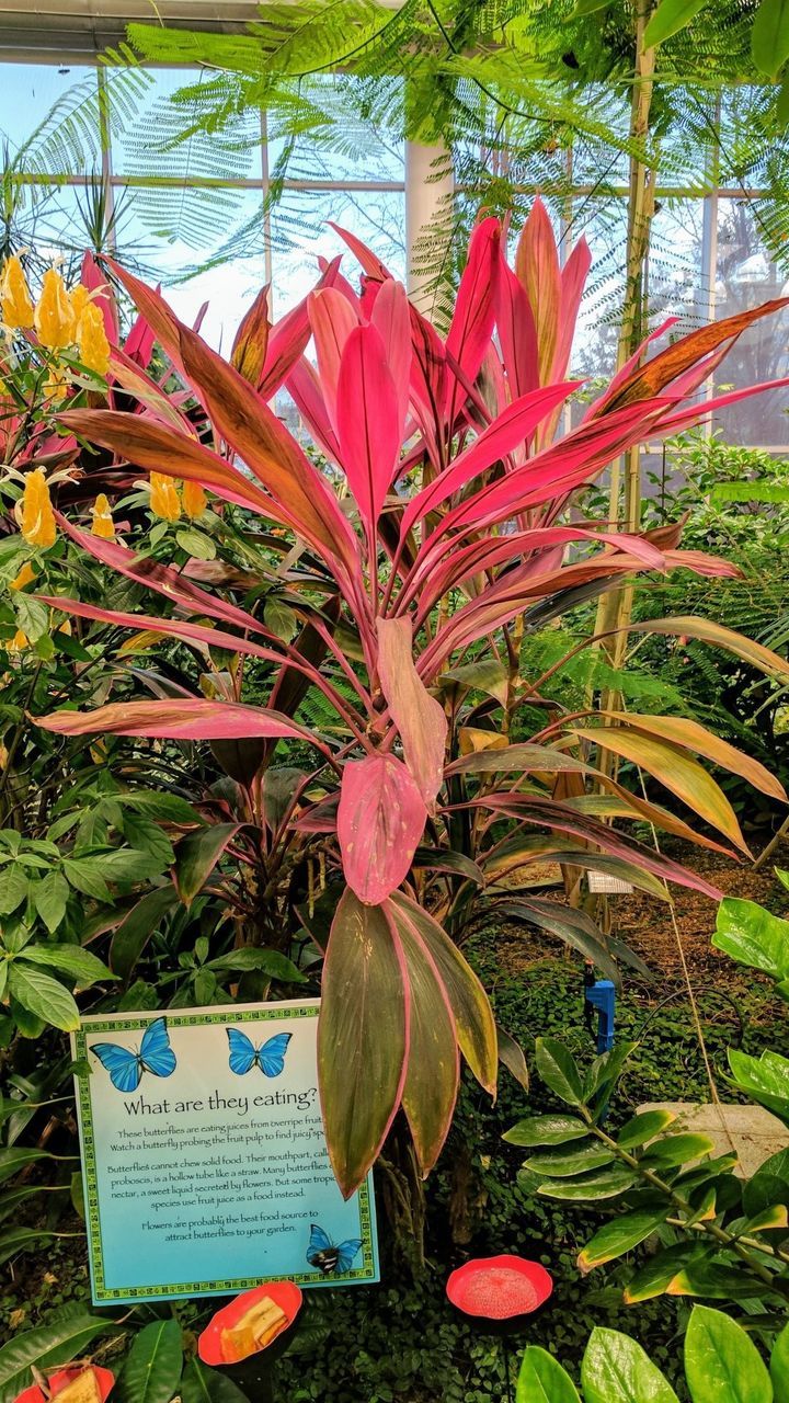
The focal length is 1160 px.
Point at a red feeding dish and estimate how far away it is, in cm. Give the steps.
Location: (499, 1287)
Opposite edges: (447, 1289), (552, 1284)
Span in the image = sqrt((552 - 447)**2 + (1289 - 1284)**2) = 105 px
Actual span ~ 12.3 cm
Distance = focal length * actual span / span in the image = 1160 * 12.3 / 105 = 135.9 cm
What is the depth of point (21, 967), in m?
1.157
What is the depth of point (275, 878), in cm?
153.2
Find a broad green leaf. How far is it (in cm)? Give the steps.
Location: (359, 1037)
Opposite edges: (349, 1194), (351, 891)
Span in the image = sqrt((351 - 349)**2 + (1194 - 891)**2) = 303 px
Actual span ~ 29.0 cm
Distance = focal length * actual span / span in the image = 1160 * 29.0 / 303 = 111.0 cm
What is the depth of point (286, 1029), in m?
1.286
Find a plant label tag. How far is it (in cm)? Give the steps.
Location: (213, 1156)
Opposite edges: (128, 1013), (299, 1286)
Span in the image = sqrt((299 - 128)**2 + (1286 - 1013)**2) = 322 px
Actual span ~ 36.0 cm
Distance = focal length * actual span / span in the image = 1160 * 36.0 / 322 = 129.7 cm
